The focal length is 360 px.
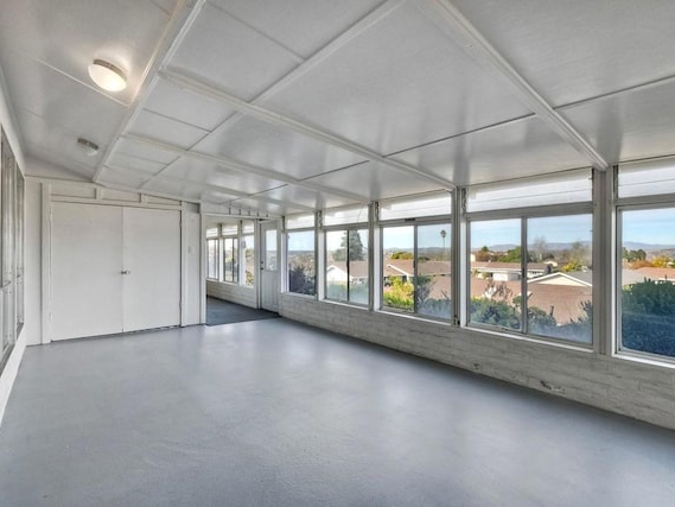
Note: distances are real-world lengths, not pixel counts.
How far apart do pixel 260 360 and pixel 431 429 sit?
2.70 metres

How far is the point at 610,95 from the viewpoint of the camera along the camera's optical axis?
218 cm

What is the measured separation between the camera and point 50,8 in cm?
213

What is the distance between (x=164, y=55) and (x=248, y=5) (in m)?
0.79

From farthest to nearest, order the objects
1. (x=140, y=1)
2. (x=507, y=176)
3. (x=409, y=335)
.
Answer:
(x=409, y=335) → (x=507, y=176) → (x=140, y=1)

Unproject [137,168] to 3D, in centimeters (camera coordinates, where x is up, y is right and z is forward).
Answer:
(123, -288, 528)

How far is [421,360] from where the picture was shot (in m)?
4.97

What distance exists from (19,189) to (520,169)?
6.78 meters

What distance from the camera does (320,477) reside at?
7.80ft

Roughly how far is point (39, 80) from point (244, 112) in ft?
5.95

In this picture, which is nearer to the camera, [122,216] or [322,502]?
[322,502]

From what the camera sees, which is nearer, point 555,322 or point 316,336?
point 555,322

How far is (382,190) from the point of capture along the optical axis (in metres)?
5.29

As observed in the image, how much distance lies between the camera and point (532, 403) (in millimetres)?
3544

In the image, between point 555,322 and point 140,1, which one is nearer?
point 140,1

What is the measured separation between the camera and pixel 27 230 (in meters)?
5.81

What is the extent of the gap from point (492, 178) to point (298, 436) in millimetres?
3502

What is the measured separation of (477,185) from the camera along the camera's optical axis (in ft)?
15.0

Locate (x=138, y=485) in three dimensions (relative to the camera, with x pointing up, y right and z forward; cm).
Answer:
(-148, -127, 234)

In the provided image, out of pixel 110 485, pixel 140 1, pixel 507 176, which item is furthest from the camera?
pixel 507 176

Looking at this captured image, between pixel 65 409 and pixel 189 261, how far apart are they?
4126 millimetres

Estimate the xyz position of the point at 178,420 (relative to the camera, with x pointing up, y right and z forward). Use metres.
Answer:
(-1.47, -1.39, 3.21)

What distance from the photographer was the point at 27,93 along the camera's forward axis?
3407mm
